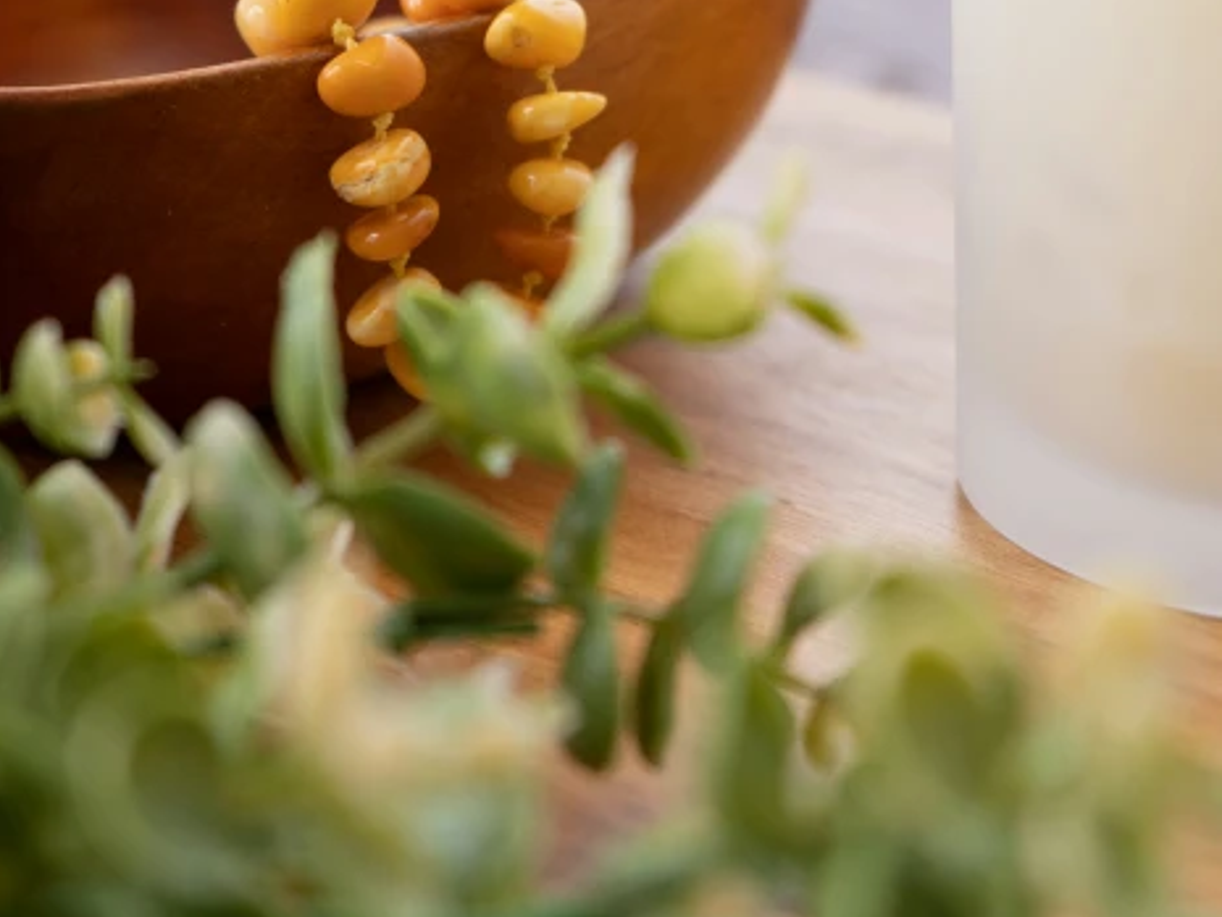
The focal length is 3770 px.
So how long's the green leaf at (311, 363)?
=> Approx. 1.6 centimeters
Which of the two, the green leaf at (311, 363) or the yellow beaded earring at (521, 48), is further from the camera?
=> The yellow beaded earring
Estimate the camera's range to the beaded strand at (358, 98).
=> Approx. 34.4 centimeters
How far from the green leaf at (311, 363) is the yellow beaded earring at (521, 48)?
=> Approx. 10.3 centimeters
